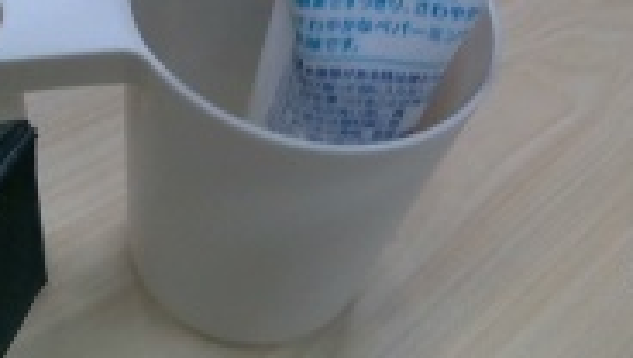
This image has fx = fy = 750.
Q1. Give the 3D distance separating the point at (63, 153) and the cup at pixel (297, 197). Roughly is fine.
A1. 11 centimeters

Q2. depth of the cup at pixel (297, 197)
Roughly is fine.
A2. 14 centimeters

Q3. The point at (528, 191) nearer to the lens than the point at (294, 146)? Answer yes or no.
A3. No

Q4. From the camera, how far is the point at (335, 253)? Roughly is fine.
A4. 16 centimeters

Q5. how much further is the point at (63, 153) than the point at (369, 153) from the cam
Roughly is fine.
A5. 10 centimeters

